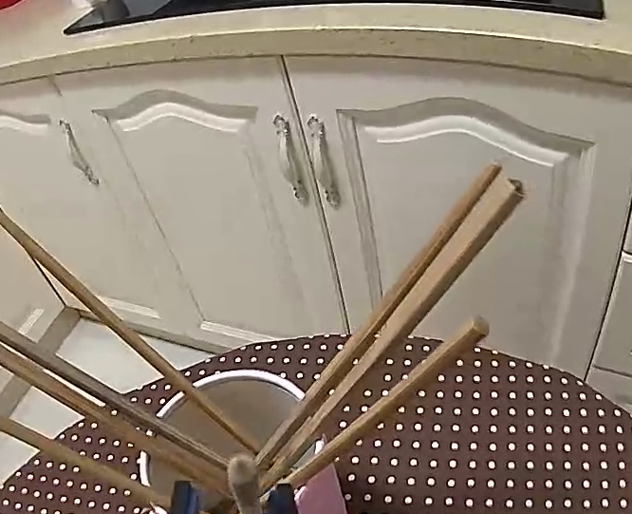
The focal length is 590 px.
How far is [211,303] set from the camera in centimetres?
110.4

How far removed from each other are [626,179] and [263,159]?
1.482 ft

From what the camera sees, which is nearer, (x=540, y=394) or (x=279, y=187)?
(x=540, y=394)

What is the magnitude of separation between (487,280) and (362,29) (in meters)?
0.36

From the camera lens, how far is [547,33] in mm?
496

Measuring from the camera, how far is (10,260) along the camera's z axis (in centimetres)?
120.7

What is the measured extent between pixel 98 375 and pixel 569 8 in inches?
47.95

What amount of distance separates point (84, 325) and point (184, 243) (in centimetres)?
60.4

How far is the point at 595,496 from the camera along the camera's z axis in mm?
278

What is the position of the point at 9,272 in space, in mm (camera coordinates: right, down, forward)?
(-694, 16, 1204)

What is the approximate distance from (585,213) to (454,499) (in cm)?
43.0

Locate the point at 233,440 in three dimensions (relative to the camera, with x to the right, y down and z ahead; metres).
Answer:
(-0.036, 0.082, 0.252)

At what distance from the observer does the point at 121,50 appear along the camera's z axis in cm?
70.0

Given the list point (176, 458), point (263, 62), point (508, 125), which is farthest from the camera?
point (263, 62)

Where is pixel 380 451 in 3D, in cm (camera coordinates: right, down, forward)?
(3.9, 11.1, 32.4)

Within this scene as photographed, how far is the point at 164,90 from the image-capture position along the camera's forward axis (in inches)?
29.09

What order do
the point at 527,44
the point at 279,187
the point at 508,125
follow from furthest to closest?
1. the point at 279,187
2. the point at 508,125
3. the point at 527,44

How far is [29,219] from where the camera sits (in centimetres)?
114.4

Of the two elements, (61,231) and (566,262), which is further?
(61,231)

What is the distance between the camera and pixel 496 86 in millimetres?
556

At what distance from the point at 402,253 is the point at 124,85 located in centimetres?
44.3

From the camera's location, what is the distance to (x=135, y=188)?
3.037ft

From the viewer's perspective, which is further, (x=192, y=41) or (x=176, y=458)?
(x=192, y=41)
